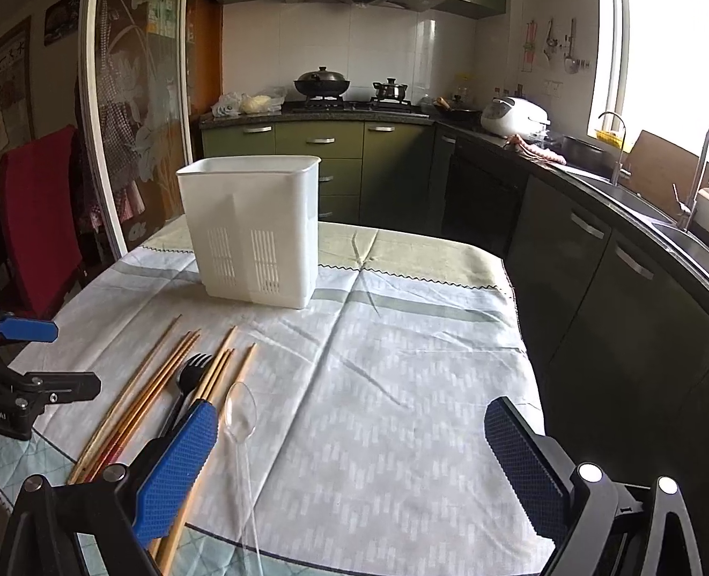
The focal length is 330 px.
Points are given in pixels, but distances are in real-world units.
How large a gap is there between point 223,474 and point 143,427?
9.1 cm

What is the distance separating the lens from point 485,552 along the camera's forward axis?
0.520ft

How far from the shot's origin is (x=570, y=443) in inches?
29.19

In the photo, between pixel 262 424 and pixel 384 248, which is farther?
pixel 384 248

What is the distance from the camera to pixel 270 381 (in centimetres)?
28.2

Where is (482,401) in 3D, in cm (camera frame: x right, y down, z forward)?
(11.6, 10.1, 27.0)

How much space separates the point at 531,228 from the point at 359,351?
90.1 centimetres

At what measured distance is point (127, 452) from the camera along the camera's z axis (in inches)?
7.97

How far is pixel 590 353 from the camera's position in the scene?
70.5 cm

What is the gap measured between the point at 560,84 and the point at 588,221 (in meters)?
1.134

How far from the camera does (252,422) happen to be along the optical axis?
24.5 cm

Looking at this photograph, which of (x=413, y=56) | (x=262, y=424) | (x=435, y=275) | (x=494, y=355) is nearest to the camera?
(x=262, y=424)

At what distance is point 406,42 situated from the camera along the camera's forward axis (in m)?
1.775

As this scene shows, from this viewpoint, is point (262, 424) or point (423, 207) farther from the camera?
point (423, 207)

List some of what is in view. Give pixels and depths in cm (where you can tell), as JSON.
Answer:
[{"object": "black plastic fork", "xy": [192, 373], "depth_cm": 27.0}, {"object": "clear plastic spoon", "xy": [243, 442]}, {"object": "white slotted utensil holder", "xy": [253, 230], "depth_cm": 31.2}, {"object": "red-draped chair", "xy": [39, 217]}]

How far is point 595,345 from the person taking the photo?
68.5 cm

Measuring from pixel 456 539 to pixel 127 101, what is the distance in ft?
4.263

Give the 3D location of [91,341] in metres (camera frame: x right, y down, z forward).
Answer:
(-0.314, 0.058, 0.299)
